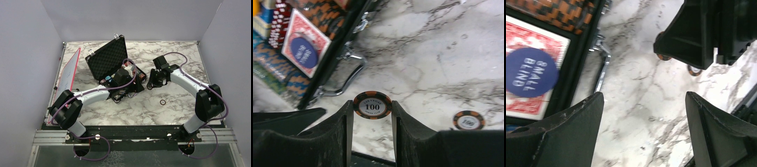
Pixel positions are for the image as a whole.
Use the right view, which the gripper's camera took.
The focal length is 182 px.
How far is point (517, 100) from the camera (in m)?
0.173
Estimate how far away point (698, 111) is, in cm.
11.1
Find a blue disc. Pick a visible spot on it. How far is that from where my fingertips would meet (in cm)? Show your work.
Where the fingertips would meet: at (645, 95), depth ≈ 14.9 cm
Blue disc: at (528, 72), depth ≈ 17.0 cm
Ahead = object depth − fingertip depth = 17.0 − 14.9 = 2.1 cm
Right of the fingertips ≈ -11.1 cm
Down from the fingertips ≈ -1.9 cm
Distance = √(ahead² + right² + down²) = √(2.1² + (-11.1)² + (-1.9)²) = 11.5 cm
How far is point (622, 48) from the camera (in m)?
0.261
